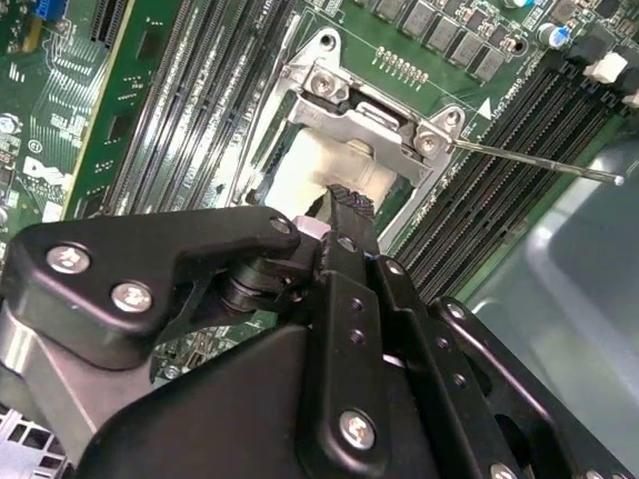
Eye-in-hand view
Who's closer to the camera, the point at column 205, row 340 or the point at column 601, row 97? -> The point at column 601, row 97
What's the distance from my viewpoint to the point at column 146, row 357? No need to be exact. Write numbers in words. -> Seven centimetres
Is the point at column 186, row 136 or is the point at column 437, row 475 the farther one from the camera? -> The point at column 186, row 136
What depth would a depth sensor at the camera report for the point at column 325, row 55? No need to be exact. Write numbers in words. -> Sixteen centimetres
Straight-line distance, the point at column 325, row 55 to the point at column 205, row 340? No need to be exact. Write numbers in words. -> Fifteen centimetres
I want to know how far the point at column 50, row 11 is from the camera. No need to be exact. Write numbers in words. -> Fourteen centimetres
